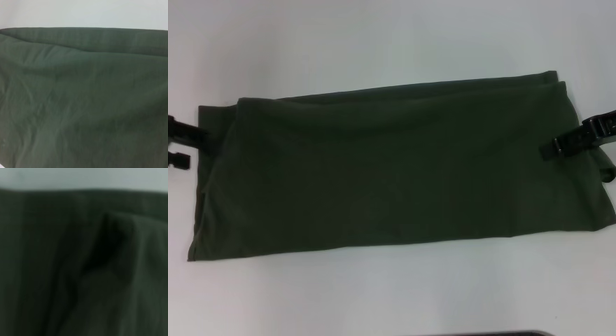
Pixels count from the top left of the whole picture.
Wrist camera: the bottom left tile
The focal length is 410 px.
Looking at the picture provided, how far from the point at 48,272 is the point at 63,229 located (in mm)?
29

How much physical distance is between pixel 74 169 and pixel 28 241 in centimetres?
5.9

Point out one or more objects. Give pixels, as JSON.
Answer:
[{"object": "shirt", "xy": [123, 303]}]

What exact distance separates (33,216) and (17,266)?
0.032 metres

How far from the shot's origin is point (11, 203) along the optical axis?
0.754 ft

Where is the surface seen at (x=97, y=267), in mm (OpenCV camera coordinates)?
(8, 9, 261)

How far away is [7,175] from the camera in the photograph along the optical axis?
231 millimetres

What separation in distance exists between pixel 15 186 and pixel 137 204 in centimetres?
10.0

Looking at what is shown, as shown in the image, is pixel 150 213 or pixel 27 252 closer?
pixel 27 252

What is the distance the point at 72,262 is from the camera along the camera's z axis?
0.252m

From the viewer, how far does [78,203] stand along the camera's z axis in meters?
0.262

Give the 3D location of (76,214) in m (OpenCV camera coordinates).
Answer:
(-0.004, -0.023, 0.261)

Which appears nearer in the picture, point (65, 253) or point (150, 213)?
point (65, 253)

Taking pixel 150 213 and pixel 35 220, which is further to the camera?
pixel 150 213

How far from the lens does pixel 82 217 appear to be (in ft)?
0.862

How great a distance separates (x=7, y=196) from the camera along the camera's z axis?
0.228 metres

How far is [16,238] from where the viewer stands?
23.2 centimetres

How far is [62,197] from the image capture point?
0.837 ft
